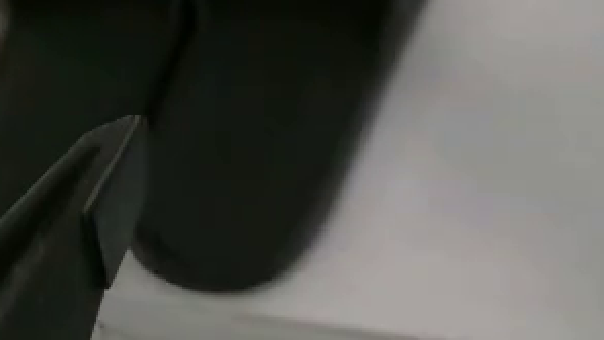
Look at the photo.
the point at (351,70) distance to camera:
11.1 in
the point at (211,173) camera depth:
10.9 in
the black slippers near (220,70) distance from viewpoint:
11.6 in
